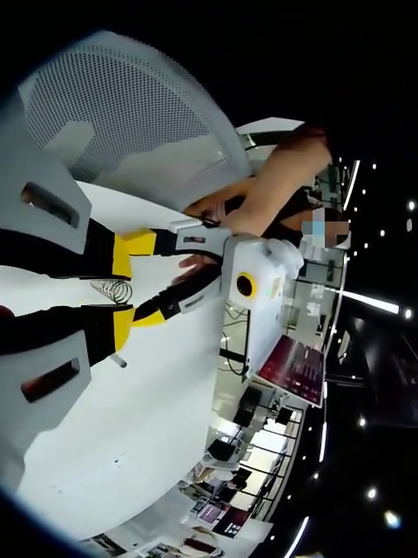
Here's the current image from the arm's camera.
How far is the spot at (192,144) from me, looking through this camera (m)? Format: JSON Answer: {"estimate_m": 0.20}
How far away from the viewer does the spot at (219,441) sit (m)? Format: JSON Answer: {"estimate_m": 3.44}
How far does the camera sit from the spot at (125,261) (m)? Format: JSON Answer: {"estimate_m": 0.10}
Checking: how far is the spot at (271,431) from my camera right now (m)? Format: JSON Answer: {"estimate_m": 4.34}
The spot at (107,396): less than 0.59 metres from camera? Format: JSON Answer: {"estimate": true}
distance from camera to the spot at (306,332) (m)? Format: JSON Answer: {"estimate_m": 5.08}
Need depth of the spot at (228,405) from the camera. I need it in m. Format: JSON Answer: {"estimate_m": 3.62}
